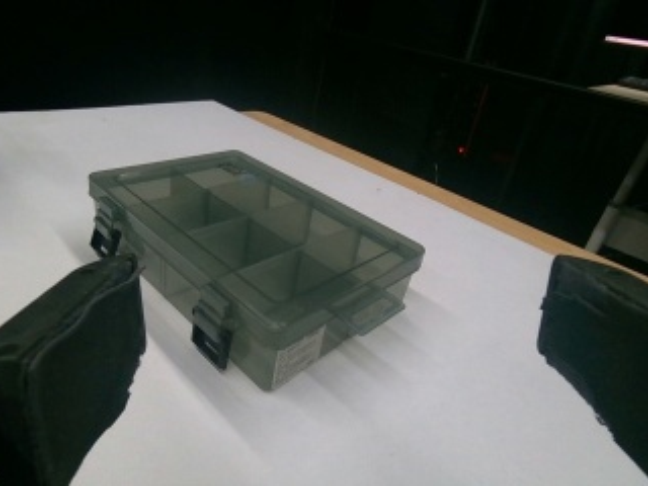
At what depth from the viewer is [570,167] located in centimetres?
163.7

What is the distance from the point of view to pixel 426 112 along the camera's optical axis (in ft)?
5.23

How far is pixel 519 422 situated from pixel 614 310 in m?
0.19

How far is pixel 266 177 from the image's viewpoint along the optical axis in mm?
362

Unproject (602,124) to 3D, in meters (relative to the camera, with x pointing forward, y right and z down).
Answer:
(1.545, 0.951, -0.406)

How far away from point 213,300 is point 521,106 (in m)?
1.75

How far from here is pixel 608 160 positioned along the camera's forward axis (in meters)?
1.55

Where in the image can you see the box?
(254, 260)

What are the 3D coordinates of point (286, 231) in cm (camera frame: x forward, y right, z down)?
(32.8, -2.8, -0.8)

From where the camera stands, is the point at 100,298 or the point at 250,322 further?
the point at 250,322

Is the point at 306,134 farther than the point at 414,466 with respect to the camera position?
Yes

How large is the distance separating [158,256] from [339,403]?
0.13 metres

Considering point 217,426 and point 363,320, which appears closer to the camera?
point 217,426

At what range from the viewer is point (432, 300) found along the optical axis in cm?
32.0

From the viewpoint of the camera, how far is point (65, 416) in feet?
0.20

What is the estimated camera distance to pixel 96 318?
0.223 ft

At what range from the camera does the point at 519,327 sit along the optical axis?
309 millimetres

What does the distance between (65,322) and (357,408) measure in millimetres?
186
